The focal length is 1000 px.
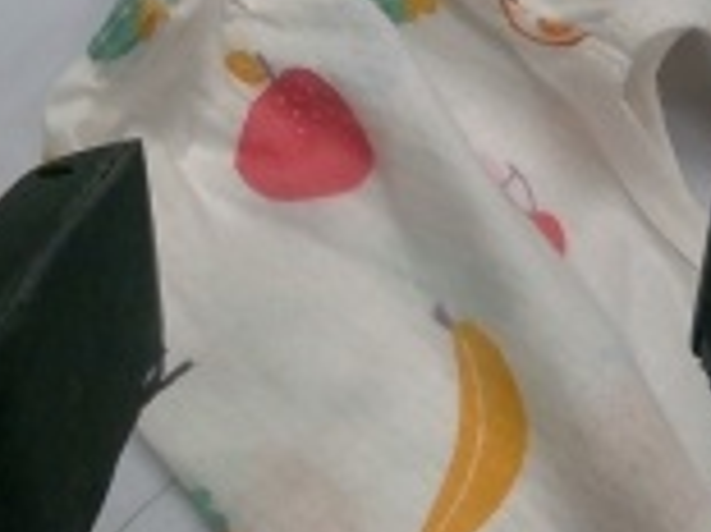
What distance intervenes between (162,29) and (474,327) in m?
0.09

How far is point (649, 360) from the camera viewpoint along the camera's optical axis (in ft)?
0.67

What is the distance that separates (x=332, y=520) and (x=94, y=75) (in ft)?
0.34

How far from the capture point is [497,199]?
204 millimetres

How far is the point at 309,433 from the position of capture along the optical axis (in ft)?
0.58

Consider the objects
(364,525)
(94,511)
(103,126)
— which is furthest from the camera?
(103,126)

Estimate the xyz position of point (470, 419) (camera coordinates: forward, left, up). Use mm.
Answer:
(185, -21, -29)

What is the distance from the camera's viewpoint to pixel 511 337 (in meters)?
0.20

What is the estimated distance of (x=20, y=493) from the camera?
78 millimetres

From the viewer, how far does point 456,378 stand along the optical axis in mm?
189

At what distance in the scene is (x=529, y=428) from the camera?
0.613 ft

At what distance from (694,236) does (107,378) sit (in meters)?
0.16

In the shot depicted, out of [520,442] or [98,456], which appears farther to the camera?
[520,442]

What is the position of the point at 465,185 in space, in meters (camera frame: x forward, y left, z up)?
(0.204, -0.022, 0.016)

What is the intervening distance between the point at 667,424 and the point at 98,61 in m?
0.14

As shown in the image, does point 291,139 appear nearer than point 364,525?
No

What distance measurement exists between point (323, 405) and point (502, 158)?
7.5 cm

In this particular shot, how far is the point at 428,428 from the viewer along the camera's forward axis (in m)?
0.18

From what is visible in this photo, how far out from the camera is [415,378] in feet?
0.61

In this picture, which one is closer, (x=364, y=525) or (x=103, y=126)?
(x=364, y=525)

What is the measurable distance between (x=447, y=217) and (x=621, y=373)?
0.154ft

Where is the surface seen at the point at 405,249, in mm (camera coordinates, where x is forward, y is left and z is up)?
(202, -10, 3)

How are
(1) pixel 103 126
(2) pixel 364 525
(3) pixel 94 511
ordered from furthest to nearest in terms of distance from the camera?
(1) pixel 103 126 → (2) pixel 364 525 → (3) pixel 94 511
